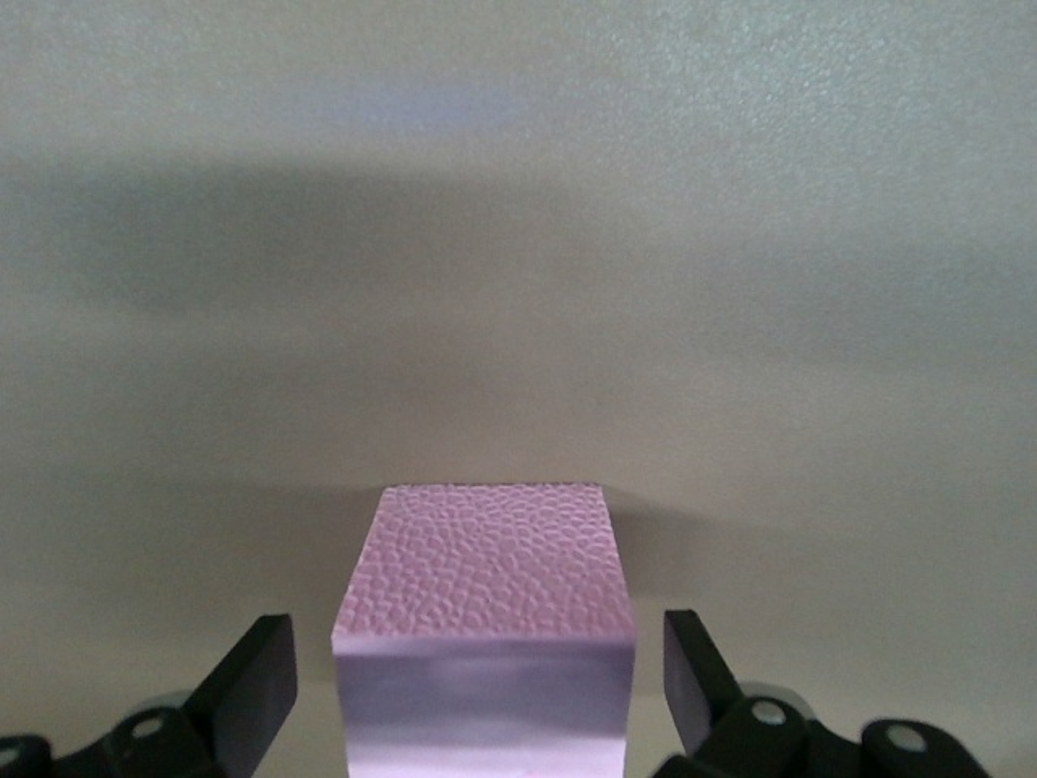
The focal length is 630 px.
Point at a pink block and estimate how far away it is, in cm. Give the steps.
Position in the image: (483, 632)
Opposite edges: (334, 631), (634, 631)
Span in pixels = 634 − 334 = 300 px
Real span ≈ 5.6 cm
Distance from the camera = focal length × real span ÷ span in pixels = 630 × 5.6 ÷ 300 = 11.8 cm
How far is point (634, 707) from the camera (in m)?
0.203
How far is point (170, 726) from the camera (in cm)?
10.2
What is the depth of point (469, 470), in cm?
17.1
